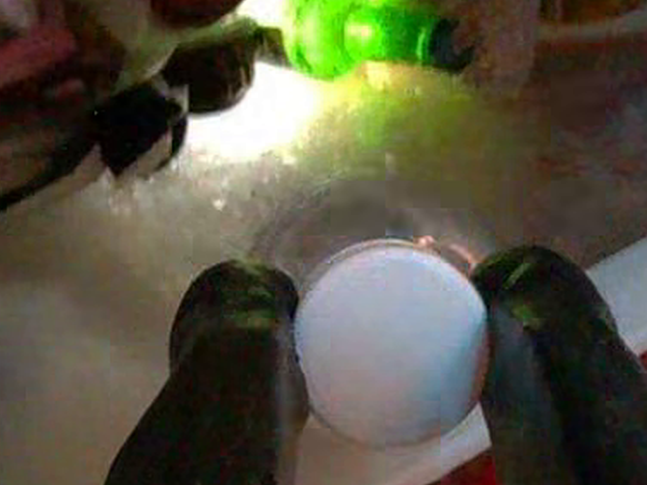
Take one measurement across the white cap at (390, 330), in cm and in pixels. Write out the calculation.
Physical size ≈ 2.8 cm
Endpoints: (390, 238), (390, 446)
Size in the image = 446 − 238 = 208 px
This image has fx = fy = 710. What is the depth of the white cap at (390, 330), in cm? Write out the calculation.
Depth = focal length × physical size ÷ size in the image = 710 × 2.8 ÷ 208 = 9.6 cm
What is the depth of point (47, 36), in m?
0.31
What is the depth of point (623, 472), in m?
0.06
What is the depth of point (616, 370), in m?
0.07
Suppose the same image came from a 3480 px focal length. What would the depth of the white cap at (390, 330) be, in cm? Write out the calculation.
Depth = focal length × physical size ÷ size in the image = 3480 × 2.8 ÷ 208 = 46.8 cm
